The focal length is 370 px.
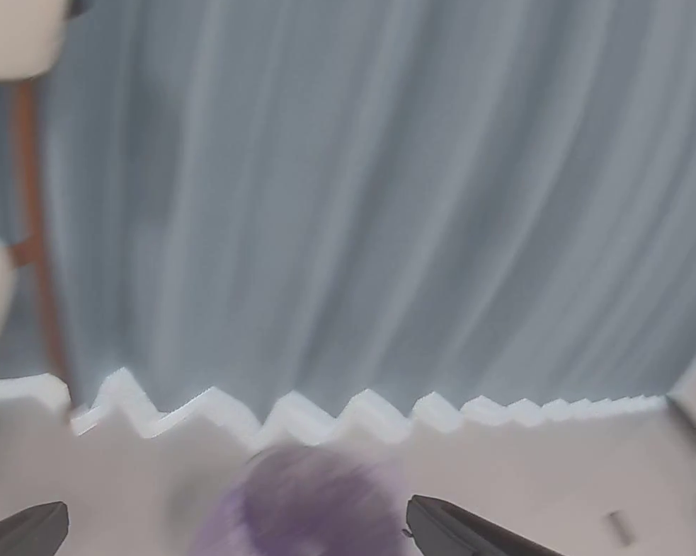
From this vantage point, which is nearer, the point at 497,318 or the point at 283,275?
the point at 283,275

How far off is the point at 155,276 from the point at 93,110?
26.0 centimetres

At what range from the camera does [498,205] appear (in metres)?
0.693

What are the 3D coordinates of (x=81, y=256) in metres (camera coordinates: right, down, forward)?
(-0.382, -0.042, 0.441)

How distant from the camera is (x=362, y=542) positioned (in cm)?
38.2

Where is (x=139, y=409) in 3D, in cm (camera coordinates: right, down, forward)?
(-42.1, 27.3, 63.8)

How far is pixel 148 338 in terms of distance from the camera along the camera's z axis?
0.572 m

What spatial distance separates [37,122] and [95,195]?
0.157 m

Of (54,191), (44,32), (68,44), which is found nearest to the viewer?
(44,32)

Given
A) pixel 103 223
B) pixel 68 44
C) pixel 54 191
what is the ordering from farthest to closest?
pixel 103 223 > pixel 54 191 > pixel 68 44

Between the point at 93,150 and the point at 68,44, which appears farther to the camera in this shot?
the point at 93,150

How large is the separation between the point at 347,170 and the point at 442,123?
0.177 m

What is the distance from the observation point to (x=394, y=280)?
65.2cm

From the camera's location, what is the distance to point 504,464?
92.4 cm

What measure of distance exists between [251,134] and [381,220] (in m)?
0.253

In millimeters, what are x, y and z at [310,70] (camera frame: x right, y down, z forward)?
(-36, -281, 472)

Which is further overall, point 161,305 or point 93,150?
point 161,305

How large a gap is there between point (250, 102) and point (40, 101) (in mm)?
271

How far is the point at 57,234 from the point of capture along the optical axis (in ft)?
1.264

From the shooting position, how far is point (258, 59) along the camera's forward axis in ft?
1.479

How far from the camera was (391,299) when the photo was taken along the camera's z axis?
0.663 m

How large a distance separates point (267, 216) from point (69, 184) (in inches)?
11.63

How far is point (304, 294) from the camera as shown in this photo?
0.574 metres
